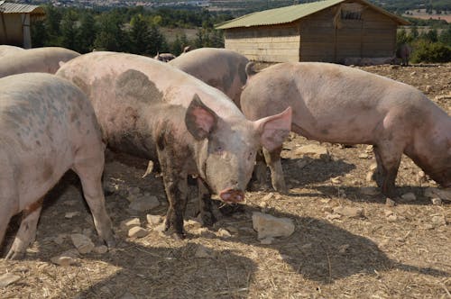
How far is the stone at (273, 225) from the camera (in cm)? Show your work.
Edges: (252, 226), (295, 226)
Physical size ≈ 39.9 cm
Size in the image = 295 - 252 = 43 px
Focal length ≈ 460 px
Depth = focal length * physical size / size in the image = 460 * 39.9 / 43 = 426.8 cm
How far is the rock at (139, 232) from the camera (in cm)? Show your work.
Edges: (127, 232), (148, 232)
Physical size ≈ 19.4 cm
Size in the image = 148 - 127 = 21 px
Depth = focal length * physical size / size in the image = 460 * 19.4 / 21 = 425.0 cm
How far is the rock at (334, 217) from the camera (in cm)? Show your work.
Edges: (325, 216), (341, 217)
Physical size ≈ 16.1 cm
Size in the image = sqrt((341 - 325)^2 + (217 - 216)^2) = 16 px
Depth = focal length * physical size / size in the image = 460 * 16.1 / 16 = 462.9 cm
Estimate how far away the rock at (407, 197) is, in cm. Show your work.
Edges: (401, 197), (415, 195)
Physical size ≈ 17.3 cm
Size in the image = sqrt((415 - 401)^2 + (197 - 195)^2) = 14 px
Depth = focal length * physical size / size in the image = 460 * 17.3 / 14 = 568.4 cm
